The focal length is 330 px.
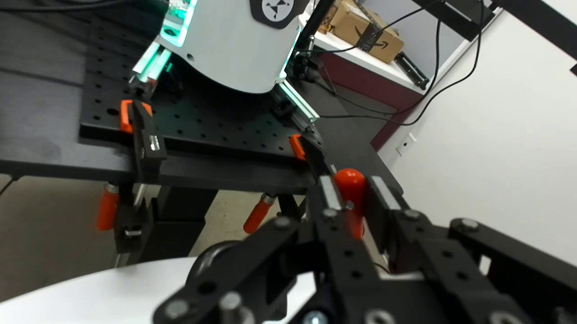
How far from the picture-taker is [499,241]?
0.112 m

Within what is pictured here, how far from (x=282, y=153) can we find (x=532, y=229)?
1403 mm

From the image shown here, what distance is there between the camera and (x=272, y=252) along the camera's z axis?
10.3 centimetres

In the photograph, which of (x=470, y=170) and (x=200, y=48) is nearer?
(x=200, y=48)

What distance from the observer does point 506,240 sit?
114 millimetres

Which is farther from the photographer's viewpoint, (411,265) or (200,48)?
(200,48)

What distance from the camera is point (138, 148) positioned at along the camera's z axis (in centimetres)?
27.9

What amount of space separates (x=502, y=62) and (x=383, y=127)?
0.655 m

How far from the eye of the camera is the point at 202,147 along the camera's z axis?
1.144 feet

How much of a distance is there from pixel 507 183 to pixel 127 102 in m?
1.599

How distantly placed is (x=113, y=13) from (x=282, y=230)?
0.460m

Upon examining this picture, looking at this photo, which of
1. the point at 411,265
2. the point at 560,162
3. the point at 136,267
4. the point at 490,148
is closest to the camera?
the point at 411,265

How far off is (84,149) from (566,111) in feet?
5.355

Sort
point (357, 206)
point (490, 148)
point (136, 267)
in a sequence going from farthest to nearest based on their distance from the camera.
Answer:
point (490, 148)
point (136, 267)
point (357, 206)

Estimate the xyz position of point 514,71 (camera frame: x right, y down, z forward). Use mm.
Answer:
(1022, -408, 1491)

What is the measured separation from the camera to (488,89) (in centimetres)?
158.1

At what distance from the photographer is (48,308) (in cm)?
26.3

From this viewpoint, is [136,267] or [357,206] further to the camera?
[136,267]

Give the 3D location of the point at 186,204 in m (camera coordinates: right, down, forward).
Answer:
(-0.138, 0.059, 0.451)

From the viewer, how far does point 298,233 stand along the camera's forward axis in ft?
0.382

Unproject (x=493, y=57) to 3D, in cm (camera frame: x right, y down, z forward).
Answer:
(99.1, -50.5, 159.1)

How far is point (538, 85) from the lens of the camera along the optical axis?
139.5 cm

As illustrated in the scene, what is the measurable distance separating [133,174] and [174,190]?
5.00 inches
